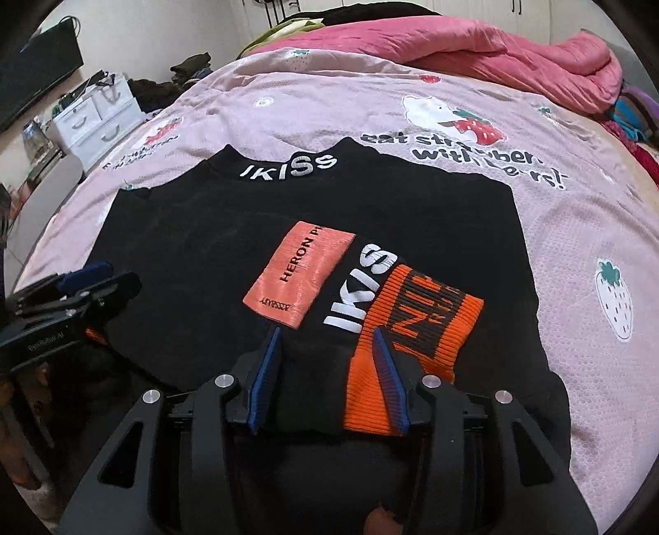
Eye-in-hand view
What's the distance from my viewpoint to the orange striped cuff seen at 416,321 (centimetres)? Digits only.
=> 10.9
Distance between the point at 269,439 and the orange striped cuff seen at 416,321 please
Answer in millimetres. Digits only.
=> 89
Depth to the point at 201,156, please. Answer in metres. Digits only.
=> 0.269
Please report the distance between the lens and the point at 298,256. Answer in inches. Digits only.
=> 5.8
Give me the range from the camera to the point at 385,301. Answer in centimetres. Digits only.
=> 12.0
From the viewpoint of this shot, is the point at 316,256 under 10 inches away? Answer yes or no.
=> Yes.
